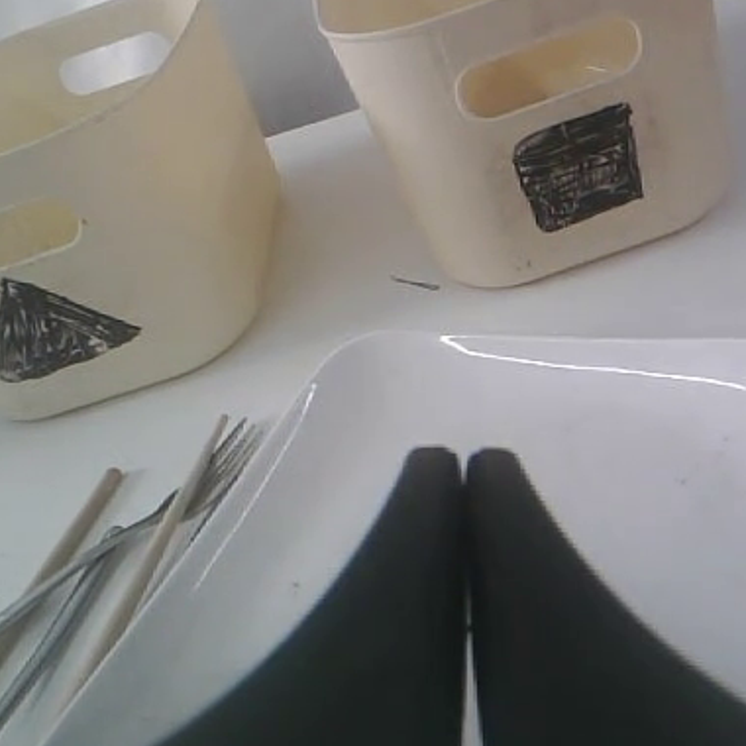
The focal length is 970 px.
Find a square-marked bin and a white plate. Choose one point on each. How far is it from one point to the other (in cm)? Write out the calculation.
Square-marked bin: pixel (572, 65), depth ~ 55.7 cm
White plate: pixel (719, 474), depth ~ 29.7 cm
Difference across the image ~ 17.7 cm
Depth difference = 55.7 - 29.7 = 26.0 cm
Straight-line distance = sqrt(difference across the image**2 + depth difference**2) = sqrt(17.7**2 + 26.0**2) = 31.5 cm
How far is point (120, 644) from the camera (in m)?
0.300
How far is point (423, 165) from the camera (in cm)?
38.6
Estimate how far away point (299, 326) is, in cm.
45.5
